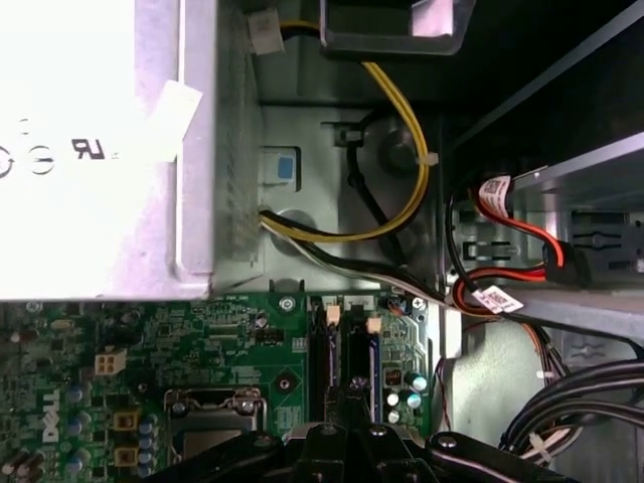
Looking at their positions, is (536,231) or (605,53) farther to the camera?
(536,231)

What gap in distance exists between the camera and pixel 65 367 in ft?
0.686

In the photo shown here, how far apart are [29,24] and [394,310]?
7.38 inches

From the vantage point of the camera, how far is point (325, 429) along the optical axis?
10.5cm

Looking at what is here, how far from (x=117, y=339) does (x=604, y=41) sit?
9.55 inches

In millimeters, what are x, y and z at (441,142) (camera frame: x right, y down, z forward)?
(72, -62, 237)

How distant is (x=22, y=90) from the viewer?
7.6cm

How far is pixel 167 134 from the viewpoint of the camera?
0.256 feet

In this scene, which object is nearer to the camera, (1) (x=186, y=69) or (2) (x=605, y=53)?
(1) (x=186, y=69)

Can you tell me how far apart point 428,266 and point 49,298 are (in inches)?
7.82

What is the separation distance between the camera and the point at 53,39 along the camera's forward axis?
7.7cm

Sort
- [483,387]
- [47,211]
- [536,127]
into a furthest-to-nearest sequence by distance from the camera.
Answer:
[483,387]
[536,127]
[47,211]

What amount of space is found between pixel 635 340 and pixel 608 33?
0.091 meters

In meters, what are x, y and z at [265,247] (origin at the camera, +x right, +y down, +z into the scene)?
(-0.032, 0.000, 0.230)

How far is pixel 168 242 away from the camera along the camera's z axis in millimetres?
77

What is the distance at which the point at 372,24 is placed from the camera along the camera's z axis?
0.086 m

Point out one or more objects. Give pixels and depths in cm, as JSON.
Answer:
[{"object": "dark strip", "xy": [361, 356], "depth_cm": 20.9}]

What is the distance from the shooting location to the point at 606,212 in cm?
24.1
